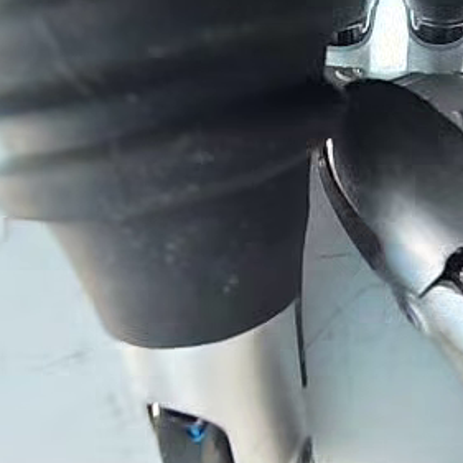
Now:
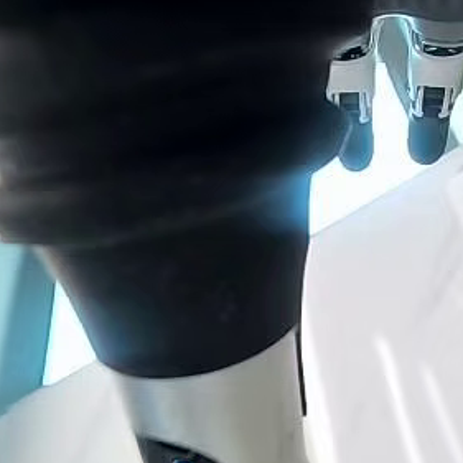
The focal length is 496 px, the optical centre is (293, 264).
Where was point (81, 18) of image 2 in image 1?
on the gripper
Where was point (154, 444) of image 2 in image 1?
on the gripper
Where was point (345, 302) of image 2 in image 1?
hidden
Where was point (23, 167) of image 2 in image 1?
on the gripper
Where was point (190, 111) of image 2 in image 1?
on the gripper
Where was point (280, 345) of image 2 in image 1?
on the gripper
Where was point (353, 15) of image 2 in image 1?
on the gripper
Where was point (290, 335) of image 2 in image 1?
on the gripper
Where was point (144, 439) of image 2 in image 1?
on the gripper
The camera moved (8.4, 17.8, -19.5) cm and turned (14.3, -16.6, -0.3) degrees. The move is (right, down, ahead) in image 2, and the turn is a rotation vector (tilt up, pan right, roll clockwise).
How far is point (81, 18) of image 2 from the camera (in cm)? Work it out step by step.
Match in image 1: it moves with the camera, so can't triangulate
Depth ≈ 4.4 cm
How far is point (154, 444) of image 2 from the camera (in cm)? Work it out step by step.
Match in image 1: it moves with the camera, so can't triangulate
Depth ≈ 7.2 cm
